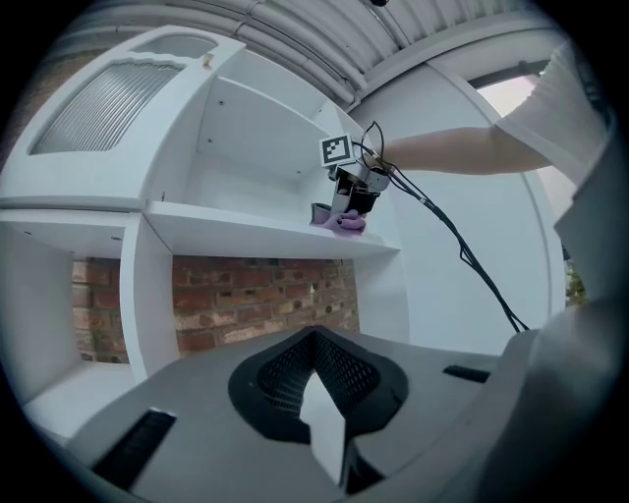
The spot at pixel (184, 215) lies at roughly 5.0 inches from the camera.
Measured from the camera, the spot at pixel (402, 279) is 21.6 inches away.
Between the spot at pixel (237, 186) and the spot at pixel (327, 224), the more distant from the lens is the spot at pixel (237, 186).
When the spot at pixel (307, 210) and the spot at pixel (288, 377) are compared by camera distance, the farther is the spot at pixel (307, 210).
